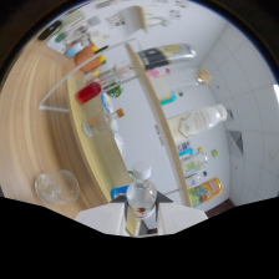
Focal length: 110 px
How far is the brown stopper @ <120, 112> from me, looking through this camera? Reply in plain English. The brown stopper @ <120, 112> is at a depth of 0.216 m.
What depth does the camera see the white cap @ <222, 112> at? Reply in plain English. The white cap @ <222, 112> sits 0.180 m from the camera.
What's the 3D distance the white cap @ <222, 112> to point <116, 178>? Reply in plain English. Straight-line distance, the white cap @ <222, 112> to point <116, 178>: 0.318 m.
Camera distance of point <165, 178>? Reply in plain English. From the viewpoint of this photo, point <165, 178> is 2.066 m away.
Point <198, 100> — depth? Reply in plain English. Point <198, 100> sits 1.839 m from the camera.
What is the distance between the brown stopper @ <120, 112> and point <203, 198>, measured point to point? Reply in plain English. The brown stopper @ <120, 112> and point <203, 198> sit about 0.273 m from each other.
